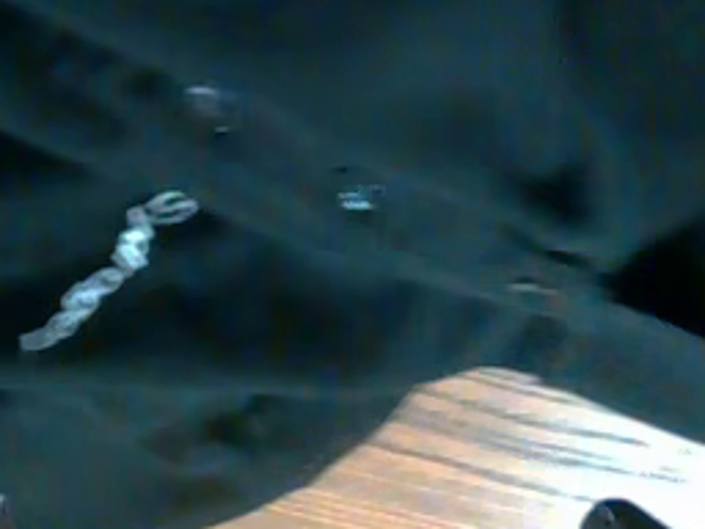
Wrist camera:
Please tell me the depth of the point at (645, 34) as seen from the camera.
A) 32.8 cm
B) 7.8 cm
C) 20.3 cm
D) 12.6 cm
C
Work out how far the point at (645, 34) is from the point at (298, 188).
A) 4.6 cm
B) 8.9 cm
B
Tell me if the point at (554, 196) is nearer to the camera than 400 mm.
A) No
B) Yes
B
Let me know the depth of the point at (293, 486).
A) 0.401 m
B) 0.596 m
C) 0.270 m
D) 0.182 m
C
